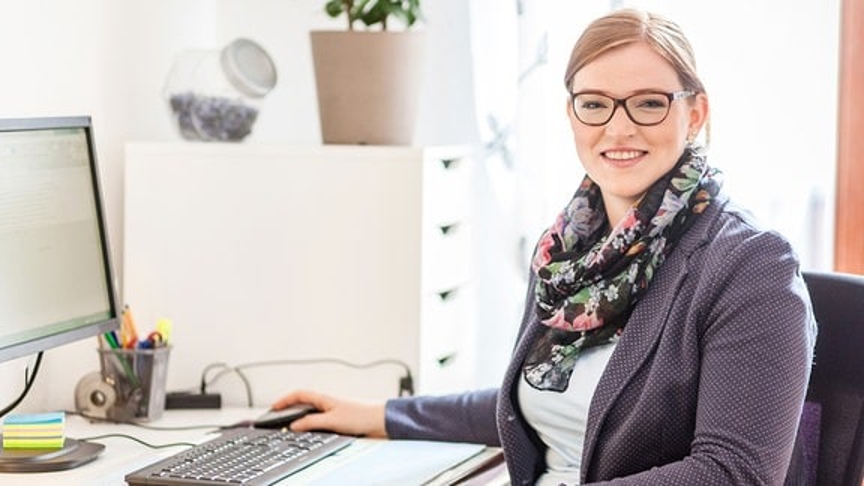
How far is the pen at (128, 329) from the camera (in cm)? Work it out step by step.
Edge pixels: (124, 305), (133, 348)
Real span across the view ≈ 6.6 cm
Apparent span = √((133 − 124)² + (348 − 305)²) = 44 px
Focal length ≈ 1510 px
Distance from the camera = focal length × real span ÷ apparent span = 1510 × 6.6 ÷ 44 = 226.5 cm
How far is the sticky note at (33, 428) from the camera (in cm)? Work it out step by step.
Edge pixels: (1, 433), (65, 429)
Real span across the view ≈ 8.3 cm
Apparent span = √((65 − 1)² + (433 − 429)²) = 64 px
Distance from the camera = focal length × real span ÷ apparent span = 1510 × 8.3 ÷ 64 = 195.8 cm
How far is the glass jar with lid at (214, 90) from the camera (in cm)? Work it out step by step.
Edge pixels: (164, 84), (277, 84)
Real span across the view ≈ 18.8 cm
Apparent span = 277 − 164 = 113 px
Distance from the camera = focal length × real span ÷ apparent span = 1510 × 18.8 ÷ 113 = 251.2 cm
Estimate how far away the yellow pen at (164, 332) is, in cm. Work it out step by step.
Edge pixels: (166, 318), (166, 343)
Real span across the view ≈ 3.8 cm
Apparent span = 343 − 318 = 25 px
Distance from the camera = focal length × real span ÷ apparent span = 1510 × 3.8 ÷ 25 = 229.5 cm
